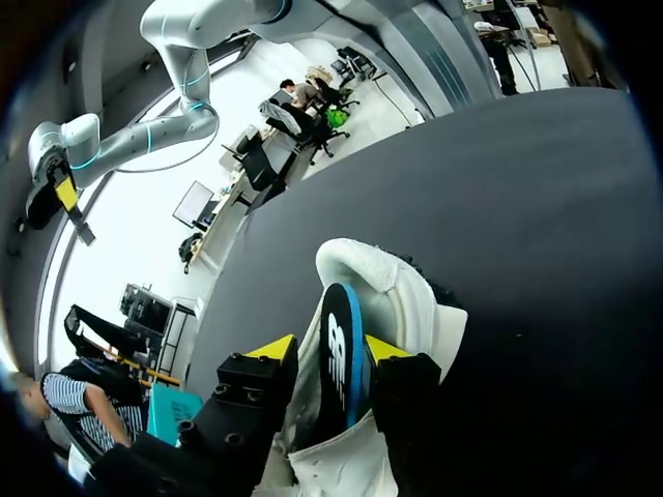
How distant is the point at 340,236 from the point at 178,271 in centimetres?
284.1

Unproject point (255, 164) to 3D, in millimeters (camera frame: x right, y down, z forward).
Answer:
(-799, -966, 2122)

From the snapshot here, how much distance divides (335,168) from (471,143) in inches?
11.97

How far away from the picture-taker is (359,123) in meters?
2.568

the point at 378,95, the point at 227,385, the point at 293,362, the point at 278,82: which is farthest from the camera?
the point at 278,82

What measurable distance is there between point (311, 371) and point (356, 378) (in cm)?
5.3

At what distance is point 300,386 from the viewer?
12.4 centimetres

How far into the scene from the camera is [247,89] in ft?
10.075

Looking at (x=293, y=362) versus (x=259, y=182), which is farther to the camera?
(x=259, y=182)

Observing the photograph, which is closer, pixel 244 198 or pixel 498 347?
pixel 498 347

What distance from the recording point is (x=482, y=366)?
11.9 cm

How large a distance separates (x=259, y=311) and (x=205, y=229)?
7.811 ft

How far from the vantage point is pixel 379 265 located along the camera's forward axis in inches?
4.20

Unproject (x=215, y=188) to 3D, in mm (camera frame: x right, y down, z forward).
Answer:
(-1641, -938, 2763)

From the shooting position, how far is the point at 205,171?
2.655 meters

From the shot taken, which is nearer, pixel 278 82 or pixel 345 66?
pixel 278 82

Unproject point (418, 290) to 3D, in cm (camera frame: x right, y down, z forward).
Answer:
(4.5, 1.9, 10.4)

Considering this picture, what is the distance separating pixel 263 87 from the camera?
3289mm

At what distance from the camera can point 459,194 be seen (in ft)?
0.679

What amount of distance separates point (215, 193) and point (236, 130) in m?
1.186

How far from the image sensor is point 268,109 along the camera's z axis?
2059mm

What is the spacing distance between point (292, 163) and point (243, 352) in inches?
150.80

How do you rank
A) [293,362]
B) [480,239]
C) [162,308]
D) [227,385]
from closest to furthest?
1. [227,385]
2. [293,362]
3. [480,239]
4. [162,308]
